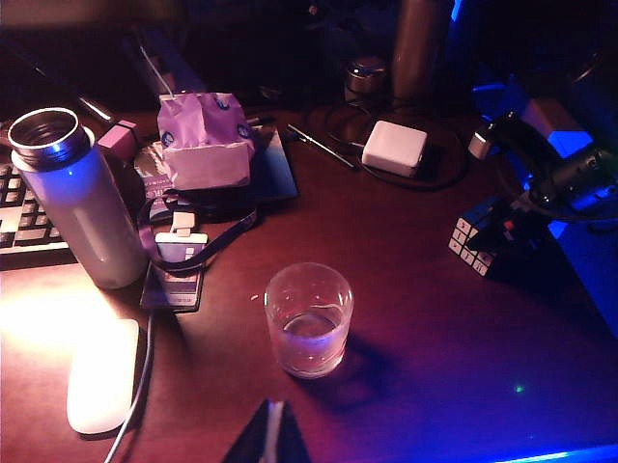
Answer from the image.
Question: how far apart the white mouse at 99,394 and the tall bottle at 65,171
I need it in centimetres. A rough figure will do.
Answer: ~21 cm

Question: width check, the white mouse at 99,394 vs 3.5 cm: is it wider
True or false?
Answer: true

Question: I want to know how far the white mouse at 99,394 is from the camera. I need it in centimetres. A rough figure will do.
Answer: ~41 cm

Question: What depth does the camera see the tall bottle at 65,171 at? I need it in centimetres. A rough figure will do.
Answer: ~36 cm

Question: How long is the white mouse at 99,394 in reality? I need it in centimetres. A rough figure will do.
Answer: ~10 cm

